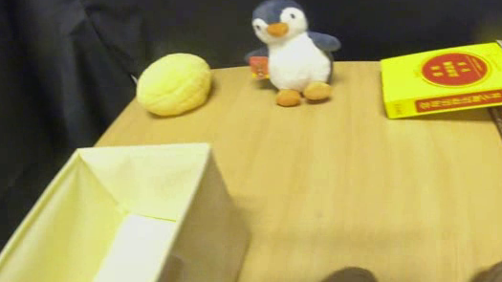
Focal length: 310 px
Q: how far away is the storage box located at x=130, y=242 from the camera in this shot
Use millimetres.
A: That's 415mm.
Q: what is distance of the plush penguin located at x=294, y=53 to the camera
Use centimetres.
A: The plush penguin located at x=294, y=53 sits about 51.4cm away.
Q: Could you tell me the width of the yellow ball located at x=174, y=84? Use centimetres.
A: About 15.2cm.
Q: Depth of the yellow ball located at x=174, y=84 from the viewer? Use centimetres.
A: 58.8cm.
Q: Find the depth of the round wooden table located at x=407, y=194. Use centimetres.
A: It's about 35.4cm away.
